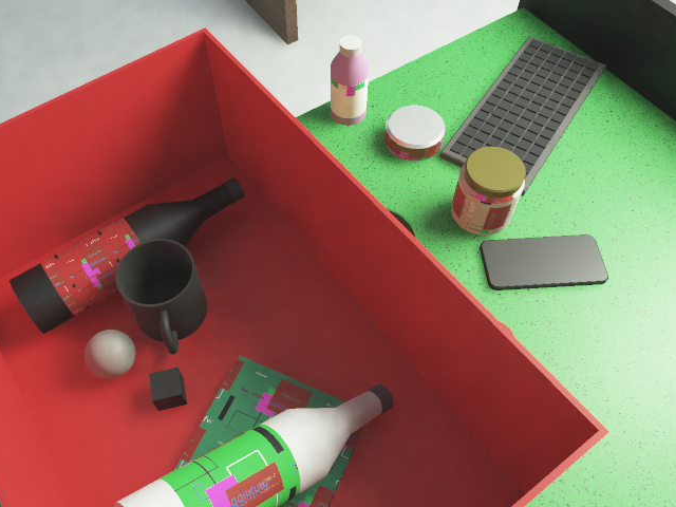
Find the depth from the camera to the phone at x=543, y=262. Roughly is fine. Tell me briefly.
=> Approximately 83 cm.
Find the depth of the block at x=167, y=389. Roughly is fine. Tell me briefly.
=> Approximately 70 cm.
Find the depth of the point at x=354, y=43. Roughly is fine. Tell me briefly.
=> Approximately 87 cm.
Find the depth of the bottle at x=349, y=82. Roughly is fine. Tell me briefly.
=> Approximately 90 cm.
